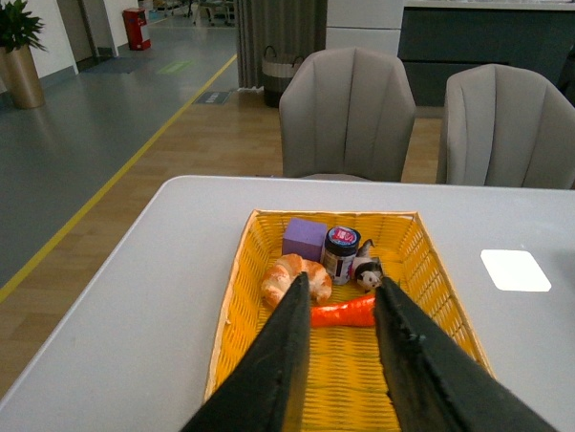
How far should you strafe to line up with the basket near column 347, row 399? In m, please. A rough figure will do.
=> right by 0.04
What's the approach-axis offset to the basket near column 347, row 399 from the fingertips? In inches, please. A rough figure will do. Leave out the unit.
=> 7
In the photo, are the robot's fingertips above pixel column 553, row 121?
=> no
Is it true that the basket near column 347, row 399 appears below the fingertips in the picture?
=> yes
